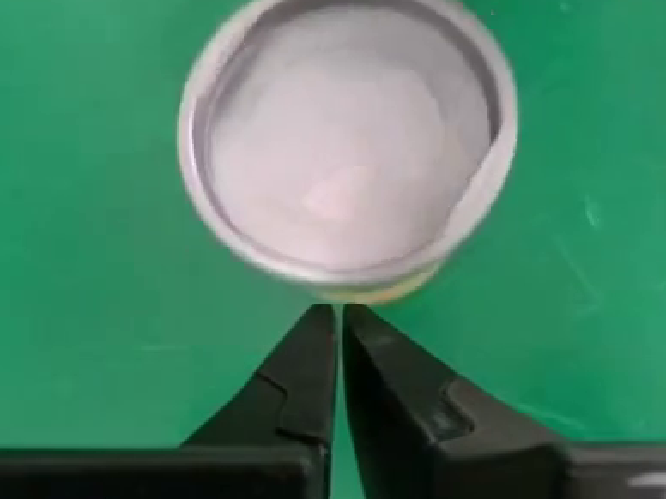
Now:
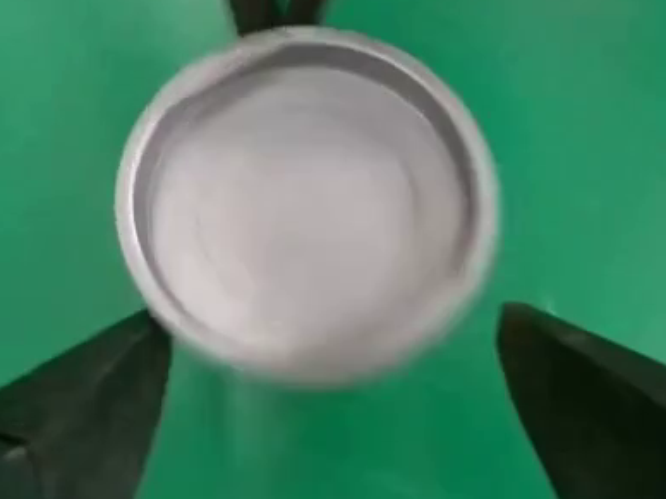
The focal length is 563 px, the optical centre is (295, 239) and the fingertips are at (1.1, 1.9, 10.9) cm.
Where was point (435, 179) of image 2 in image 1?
[458, 94]
